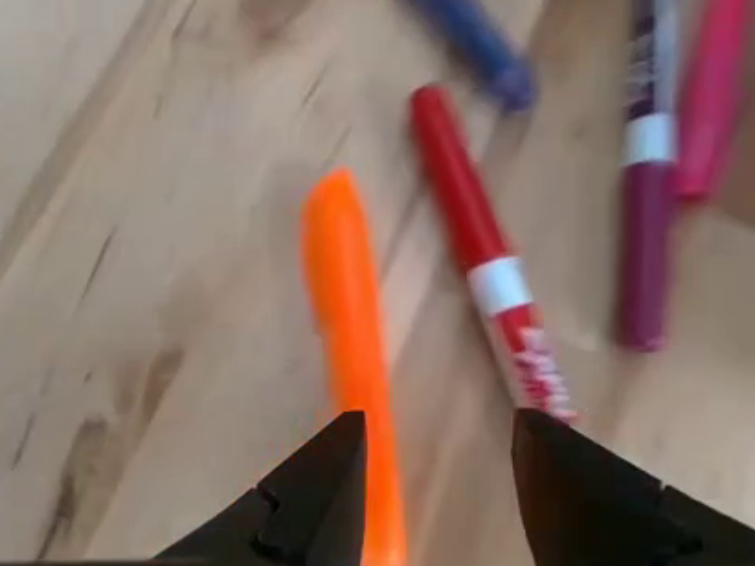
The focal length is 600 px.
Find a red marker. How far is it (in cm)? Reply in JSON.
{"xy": [491, 267], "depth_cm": 13.4}
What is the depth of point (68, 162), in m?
0.138
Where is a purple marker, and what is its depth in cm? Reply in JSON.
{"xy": [649, 149], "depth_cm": 14.6}
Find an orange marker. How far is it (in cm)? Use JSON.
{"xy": [338, 265], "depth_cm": 13.3}
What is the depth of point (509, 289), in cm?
13.3
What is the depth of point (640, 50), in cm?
15.7
